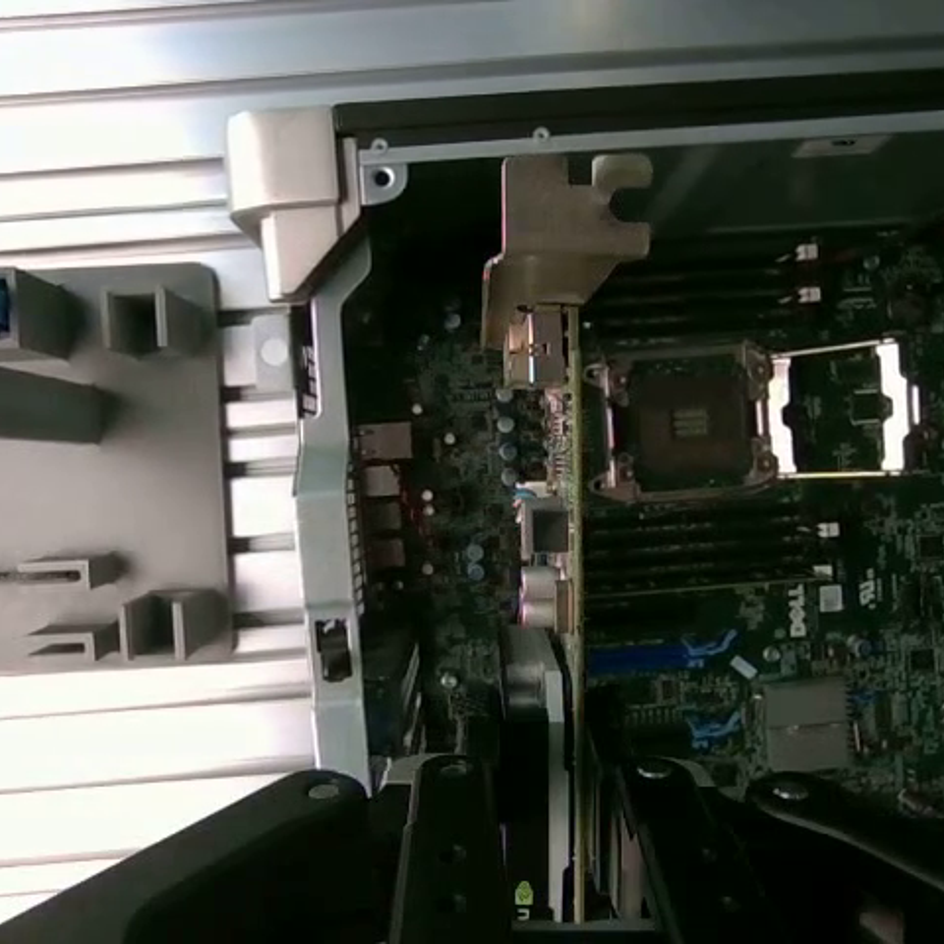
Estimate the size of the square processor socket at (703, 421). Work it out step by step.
True size ≈ 8.2 cm
Opposite edges: (604, 429), (767, 417)
Size in the image = √((767 - 604)² + (429 - 417)²) = 163 px
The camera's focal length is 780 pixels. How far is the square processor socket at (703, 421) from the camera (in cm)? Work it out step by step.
Distance from the camera = focal length · true size / size in the image = 780 · 8.2 / 163 = 39.2 cm
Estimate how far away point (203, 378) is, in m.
0.400
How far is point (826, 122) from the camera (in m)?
0.239
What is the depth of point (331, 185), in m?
0.235
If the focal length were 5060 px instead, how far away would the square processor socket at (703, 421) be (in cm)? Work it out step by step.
Distance from the camera = focal length · true size / size in the image = 5060 · 8.2 / 163 = 254.6 cm
